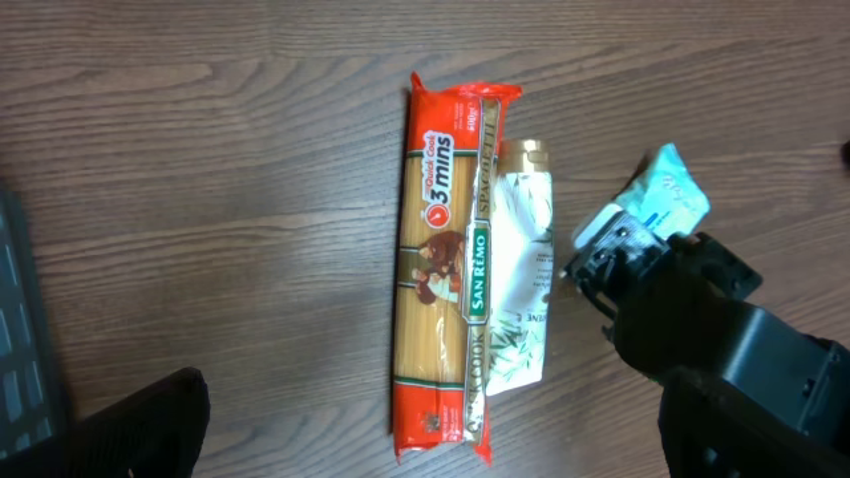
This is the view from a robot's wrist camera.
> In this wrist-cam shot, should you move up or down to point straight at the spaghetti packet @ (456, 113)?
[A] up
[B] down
A
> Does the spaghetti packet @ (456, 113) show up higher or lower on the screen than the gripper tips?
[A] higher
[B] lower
A
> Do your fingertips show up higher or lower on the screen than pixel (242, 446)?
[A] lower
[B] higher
B
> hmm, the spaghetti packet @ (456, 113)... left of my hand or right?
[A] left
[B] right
B
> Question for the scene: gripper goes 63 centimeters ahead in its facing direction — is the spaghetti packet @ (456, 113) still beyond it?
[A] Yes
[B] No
B
